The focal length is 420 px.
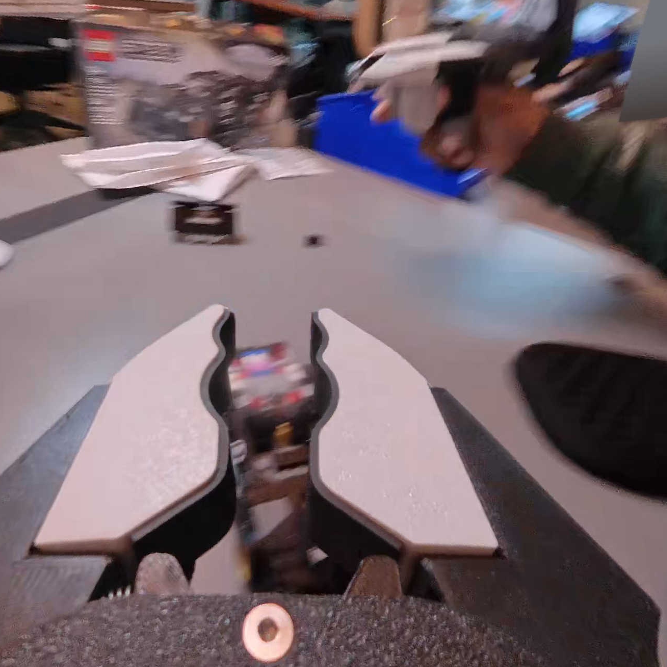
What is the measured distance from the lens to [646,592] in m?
0.241

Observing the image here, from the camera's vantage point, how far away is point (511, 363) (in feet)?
1.207

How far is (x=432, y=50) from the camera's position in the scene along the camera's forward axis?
0.349m

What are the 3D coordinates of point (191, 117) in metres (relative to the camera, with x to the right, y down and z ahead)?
(-0.196, -0.293, 0.554)

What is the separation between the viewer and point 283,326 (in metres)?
0.335

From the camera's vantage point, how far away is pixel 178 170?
47.8 cm

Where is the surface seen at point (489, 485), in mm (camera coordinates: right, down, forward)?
(26, 26, 76)

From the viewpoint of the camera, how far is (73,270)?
0.325m

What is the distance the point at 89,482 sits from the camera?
65mm

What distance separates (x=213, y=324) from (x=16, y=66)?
2.339m

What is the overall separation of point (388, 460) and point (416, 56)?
35.5 centimetres

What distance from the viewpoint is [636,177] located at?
0.401 metres

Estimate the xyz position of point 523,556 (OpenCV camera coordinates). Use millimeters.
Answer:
(27, 33, 65)

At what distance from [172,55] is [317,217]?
0.264m

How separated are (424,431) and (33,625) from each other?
0.226ft

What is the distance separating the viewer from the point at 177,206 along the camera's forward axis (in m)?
0.388
